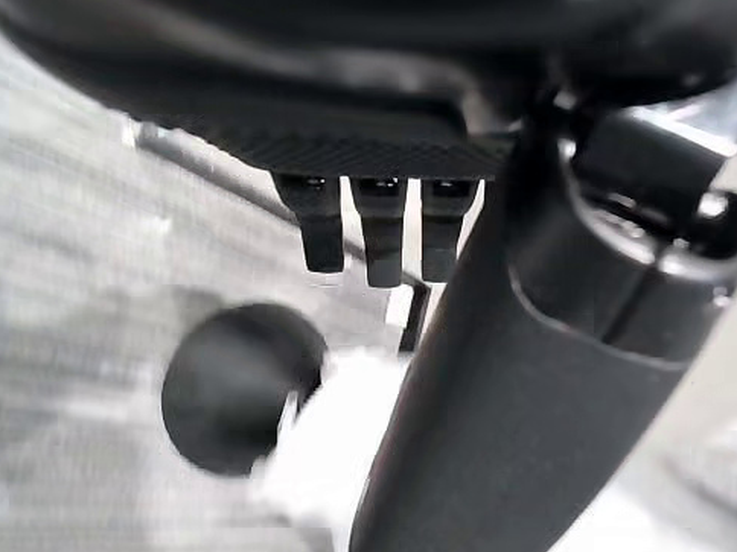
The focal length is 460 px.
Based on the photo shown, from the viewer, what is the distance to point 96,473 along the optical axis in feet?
1.93

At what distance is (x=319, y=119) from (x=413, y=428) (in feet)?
0.21

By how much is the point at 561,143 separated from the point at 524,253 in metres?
0.02

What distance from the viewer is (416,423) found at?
0.10 meters

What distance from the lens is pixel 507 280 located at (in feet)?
0.24

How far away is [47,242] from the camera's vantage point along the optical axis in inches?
22.84

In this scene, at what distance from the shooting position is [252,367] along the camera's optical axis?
26.23 inches

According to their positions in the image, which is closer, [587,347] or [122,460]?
[587,347]

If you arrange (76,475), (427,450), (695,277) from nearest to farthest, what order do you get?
1. (695,277)
2. (427,450)
3. (76,475)

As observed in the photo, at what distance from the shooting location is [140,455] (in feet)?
2.03

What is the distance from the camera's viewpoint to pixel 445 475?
95 millimetres

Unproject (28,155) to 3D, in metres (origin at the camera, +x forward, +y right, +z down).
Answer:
(0.577, -0.375, -0.130)

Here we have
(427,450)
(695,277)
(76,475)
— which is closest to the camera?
(695,277)

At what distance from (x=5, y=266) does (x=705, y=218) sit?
66.0 cm

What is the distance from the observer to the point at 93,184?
61.2 cm

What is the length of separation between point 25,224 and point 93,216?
0.07 m

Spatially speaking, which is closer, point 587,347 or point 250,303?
point 587,347

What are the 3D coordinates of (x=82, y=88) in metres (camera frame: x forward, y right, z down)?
(0.069, -0.038, -0.024)

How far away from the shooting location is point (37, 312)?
0.57m

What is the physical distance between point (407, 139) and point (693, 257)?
4.4 cm

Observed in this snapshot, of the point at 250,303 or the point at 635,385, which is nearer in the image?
the point at 635,385

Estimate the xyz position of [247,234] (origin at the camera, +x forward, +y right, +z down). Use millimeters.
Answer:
(723, -177, -58)
